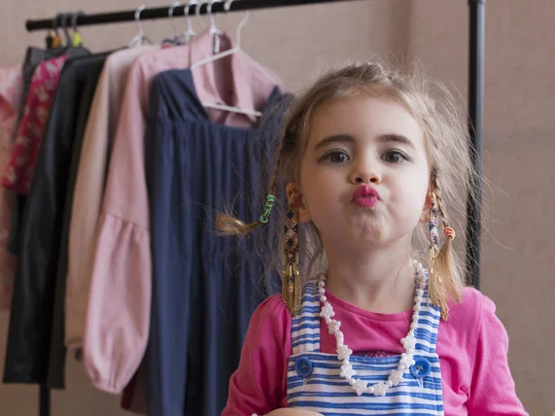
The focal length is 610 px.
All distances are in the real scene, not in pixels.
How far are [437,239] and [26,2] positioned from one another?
5.06 feet

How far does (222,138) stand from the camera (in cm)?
127

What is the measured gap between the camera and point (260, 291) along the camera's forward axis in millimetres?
1221

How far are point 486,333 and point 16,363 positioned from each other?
1004 mm

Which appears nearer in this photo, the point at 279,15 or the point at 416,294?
the point at 416,294

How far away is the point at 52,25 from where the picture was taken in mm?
1456

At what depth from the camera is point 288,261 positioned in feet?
2.42

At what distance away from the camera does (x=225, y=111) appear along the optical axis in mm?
1360

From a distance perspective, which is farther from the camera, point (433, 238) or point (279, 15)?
point (279, 15)

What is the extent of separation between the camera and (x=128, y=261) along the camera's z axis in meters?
1.21

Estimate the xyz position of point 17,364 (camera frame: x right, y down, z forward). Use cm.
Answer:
(-55, 33, 128)

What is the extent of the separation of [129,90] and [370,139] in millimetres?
707

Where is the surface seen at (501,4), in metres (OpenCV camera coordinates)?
(0.51, -0.46, 1.38)

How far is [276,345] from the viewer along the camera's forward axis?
70 cm

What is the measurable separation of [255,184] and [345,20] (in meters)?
0.70

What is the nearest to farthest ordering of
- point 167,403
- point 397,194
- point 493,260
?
1. point 397,194
2. point 167,403
3. point 493,260

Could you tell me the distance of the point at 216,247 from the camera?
1.24m

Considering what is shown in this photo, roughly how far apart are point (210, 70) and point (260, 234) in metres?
0.52

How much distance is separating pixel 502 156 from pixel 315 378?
896mm

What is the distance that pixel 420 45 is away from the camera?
1563 millimetres

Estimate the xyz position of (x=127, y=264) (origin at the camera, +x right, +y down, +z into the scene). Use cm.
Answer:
(-30, 11, 120)

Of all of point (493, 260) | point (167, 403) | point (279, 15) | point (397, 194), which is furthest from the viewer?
point (279, 15)

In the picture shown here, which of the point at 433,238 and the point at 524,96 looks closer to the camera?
the point at 433,238
